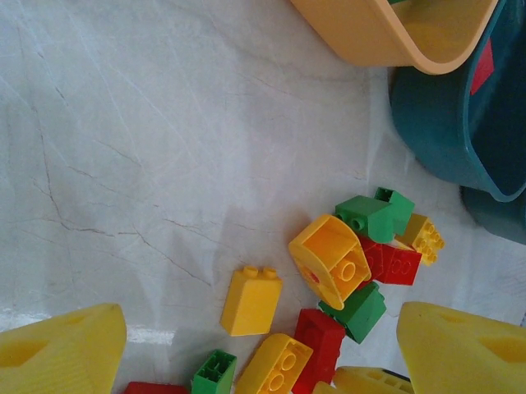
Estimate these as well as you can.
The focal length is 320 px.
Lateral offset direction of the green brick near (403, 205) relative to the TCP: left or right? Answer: right
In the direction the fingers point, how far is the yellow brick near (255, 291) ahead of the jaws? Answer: about 9.0cm
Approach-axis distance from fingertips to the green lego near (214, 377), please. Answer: about 6.1cm
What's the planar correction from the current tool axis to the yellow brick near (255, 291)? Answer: left: 0.3cm, then down: 7.1cm
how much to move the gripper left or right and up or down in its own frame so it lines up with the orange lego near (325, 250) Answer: right: 4.3cm, then down: 4.8cm
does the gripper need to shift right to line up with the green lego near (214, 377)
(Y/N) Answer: N
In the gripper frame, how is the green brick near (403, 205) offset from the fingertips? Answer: right: 12.4cm, then down: 5.4cm, then forward: 17.7cm
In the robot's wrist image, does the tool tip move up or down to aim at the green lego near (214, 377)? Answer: down
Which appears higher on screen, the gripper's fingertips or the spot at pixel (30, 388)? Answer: the gripper's fingertips
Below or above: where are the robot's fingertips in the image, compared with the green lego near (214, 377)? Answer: above
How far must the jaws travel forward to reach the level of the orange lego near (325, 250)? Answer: about 10.2cm
